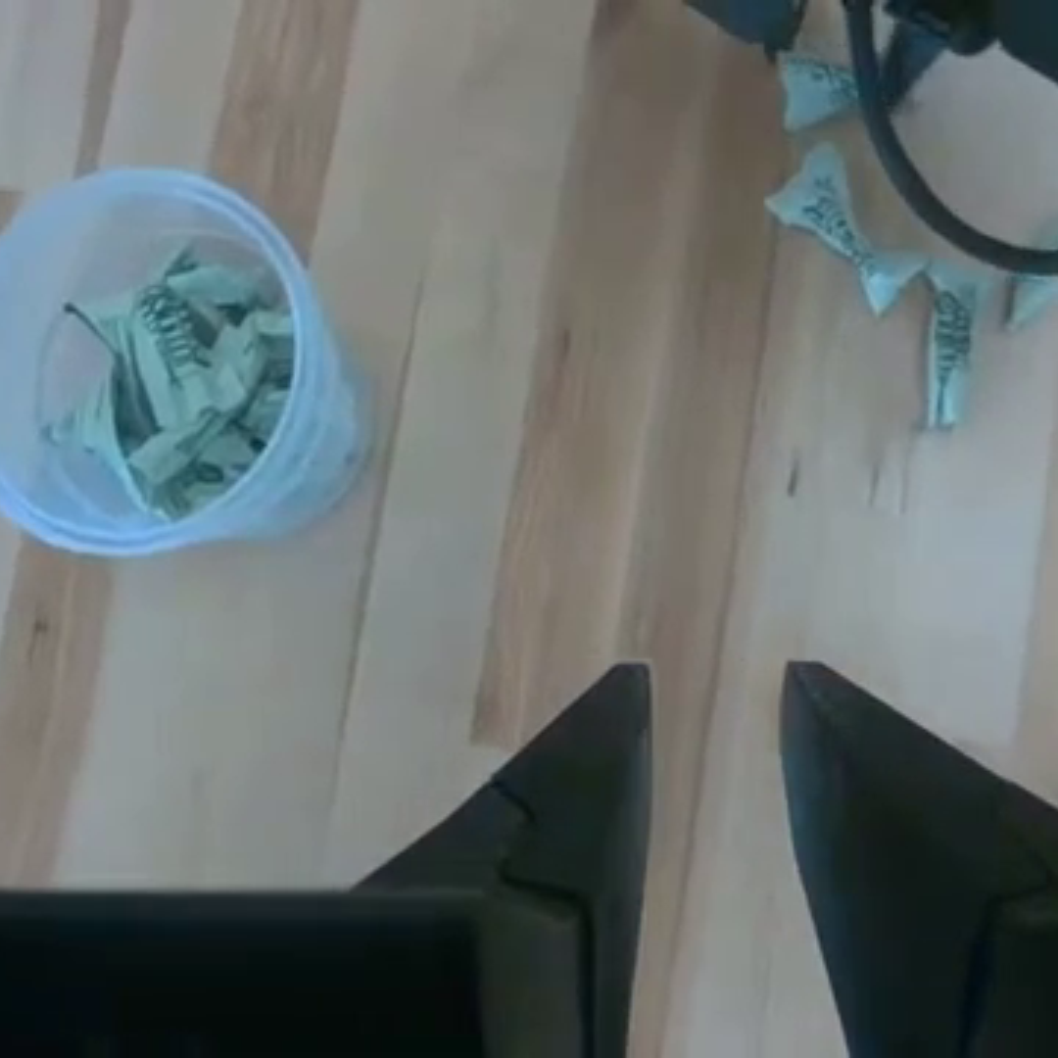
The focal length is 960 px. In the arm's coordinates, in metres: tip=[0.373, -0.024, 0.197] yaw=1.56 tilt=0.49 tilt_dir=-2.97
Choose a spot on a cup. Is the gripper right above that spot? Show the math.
Cup: at (154, 354)
Going straight down, the gripper lands at: (715, 670)
Gap right in the image ≈ -0.164 m
Gap up in the image ≈ 0.091 m
Image right, in the arm's axes = (cos(yaw), sin(yaw)) = (cos(1.56), sin(1.56)) = (0.011, 1.000)
Image up, in the arm's axes = (-sin(yaw), cos(yaw)) = (-1.000, 0.011)
Move = gap right × image right + gap up × image up = -0.164 × (0.011, 1.000) + 0.091 × (-1.000, 0.011) = (-0.093, -0.163) m
Target = tip + move = (0.373, -0.024) + (-0.093, -0.163) = (0.280, -0.187) m
Length of the move = √((-0.093)² + (-0.163)²) = 0.188 m
Lined up (within 0.02 m)? 0.188 ≥ 0.02, so no
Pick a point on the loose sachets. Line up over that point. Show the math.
Loose sachets: at (947, 295)
Going straight down, the gripper lands at: (715, 670)
Gap right in the image ≈ 0.076 m
Gap up in the image ≈ 0.122 m
Image right, in the arm's axes = (cos(yaw), sin(yaw)) = (cos(1.56), sin(1.56)) = (0.011, 1.000)
Image up, in the arm's axes = (-sin(yaw), cos(yaw)) = (-1.000, 0.011)
Move = gap right × image right + gap up × image up = 0.076 × (0.011, 1.000) + 0.122 × (-1.000, 0.011) = (-0.121, 0.077) m
Target = tip + move = (0.373, -0.024) + (-0.121, 0.077) = (0.252, 0.053) m
Length of the move = √((-0.121)² + 0.077²) = 0.143 m
Lined up already (within 0.02 m)? 0.143 ≥ 0.02, so no
